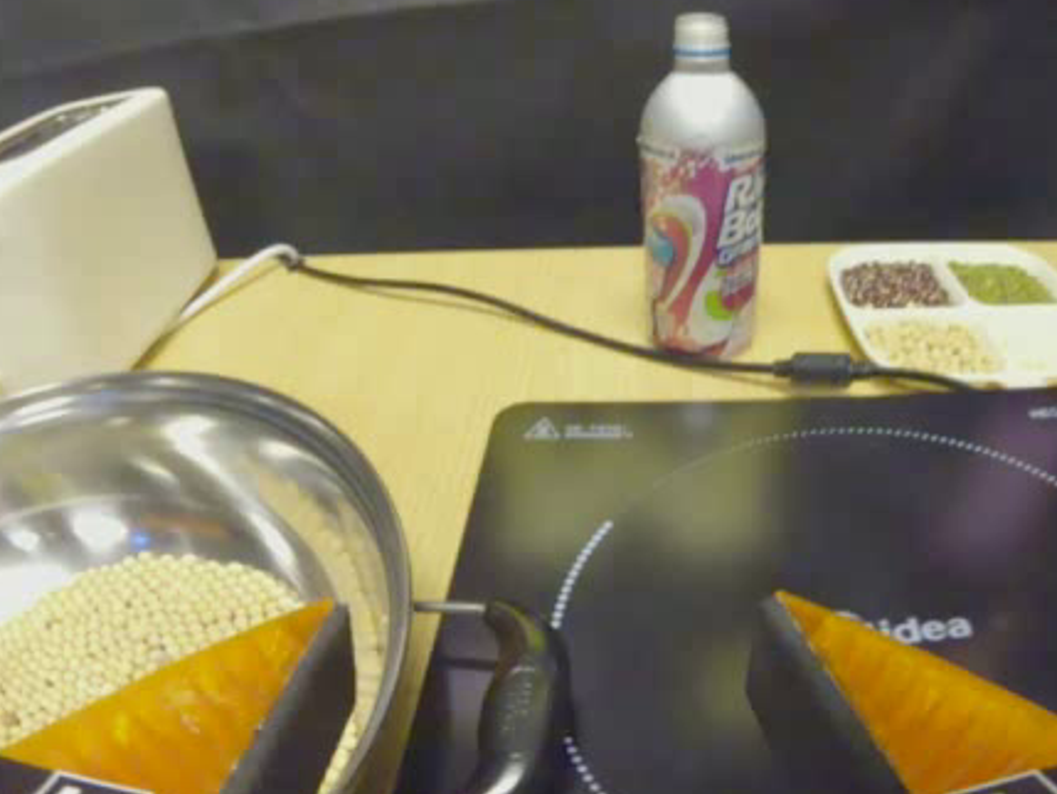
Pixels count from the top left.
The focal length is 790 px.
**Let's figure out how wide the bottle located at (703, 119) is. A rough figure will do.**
My estimate is 62 mm.

